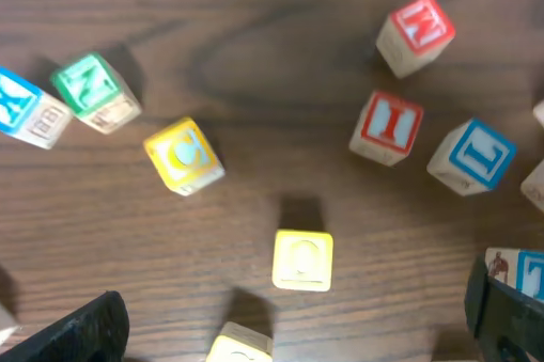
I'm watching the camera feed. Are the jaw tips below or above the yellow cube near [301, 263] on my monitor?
Below
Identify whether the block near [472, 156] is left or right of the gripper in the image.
Right
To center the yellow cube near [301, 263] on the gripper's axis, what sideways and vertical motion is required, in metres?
Right: 0.006 m; down: 0.038 m
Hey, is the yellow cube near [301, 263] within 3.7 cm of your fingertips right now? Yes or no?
No
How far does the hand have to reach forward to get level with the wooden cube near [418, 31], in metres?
0.149 m
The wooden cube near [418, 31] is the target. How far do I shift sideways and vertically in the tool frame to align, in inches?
Right: 2.9 in; up: 2.8 in
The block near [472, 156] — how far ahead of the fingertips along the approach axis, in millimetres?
111 mm
